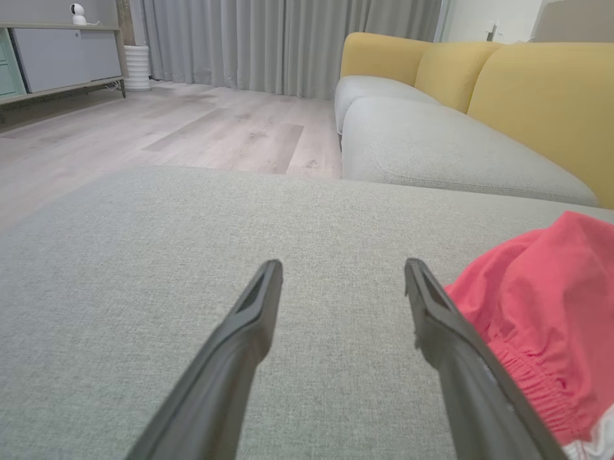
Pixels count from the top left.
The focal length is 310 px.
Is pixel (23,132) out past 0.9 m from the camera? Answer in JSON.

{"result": true}

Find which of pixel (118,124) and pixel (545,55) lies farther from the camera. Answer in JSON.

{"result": "pixel (118,124)"}

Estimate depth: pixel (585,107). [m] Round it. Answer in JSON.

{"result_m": 0.8}

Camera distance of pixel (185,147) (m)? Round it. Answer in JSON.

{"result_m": 1.7}

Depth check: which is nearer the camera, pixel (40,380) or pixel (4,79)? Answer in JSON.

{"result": "pixel (40,380)"}

